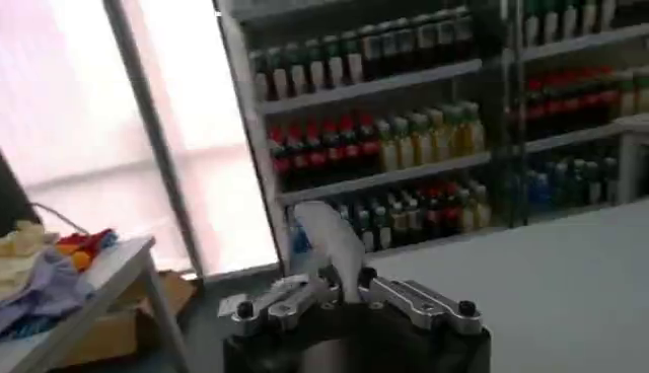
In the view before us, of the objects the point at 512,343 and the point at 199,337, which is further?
the point at 199,337

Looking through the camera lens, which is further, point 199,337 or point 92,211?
point 92,211

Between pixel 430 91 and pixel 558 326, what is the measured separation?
1.412 metres

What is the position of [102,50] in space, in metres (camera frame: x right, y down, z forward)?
(-1.183, -0.747, 1.762)

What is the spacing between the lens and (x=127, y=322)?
5.371 ft

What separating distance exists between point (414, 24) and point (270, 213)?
89.9cm

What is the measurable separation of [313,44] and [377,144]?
45.2 centimetres

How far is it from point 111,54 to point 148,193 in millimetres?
777

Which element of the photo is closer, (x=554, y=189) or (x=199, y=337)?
(x=554, y=189)

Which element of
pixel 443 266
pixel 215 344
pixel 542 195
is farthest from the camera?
pixel 215 344

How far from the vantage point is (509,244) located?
1.869 feet

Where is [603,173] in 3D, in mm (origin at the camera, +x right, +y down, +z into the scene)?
(1177, -72, 1402)

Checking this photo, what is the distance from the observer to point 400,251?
1.382 m

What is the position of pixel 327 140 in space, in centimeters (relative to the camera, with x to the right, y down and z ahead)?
(0.6, -19.8, 131.7)

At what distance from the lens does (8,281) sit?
649mm

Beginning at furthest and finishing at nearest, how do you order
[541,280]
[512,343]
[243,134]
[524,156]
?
[243,134] > [524,156] > [541,280] > [512,343]

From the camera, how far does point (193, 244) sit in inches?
80.00

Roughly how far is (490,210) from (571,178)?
1.189 ft

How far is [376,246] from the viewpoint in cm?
143.4

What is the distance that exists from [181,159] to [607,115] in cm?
207.6

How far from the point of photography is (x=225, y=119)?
6.118 feet

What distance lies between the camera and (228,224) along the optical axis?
204.1cm

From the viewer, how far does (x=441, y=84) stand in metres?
1.622
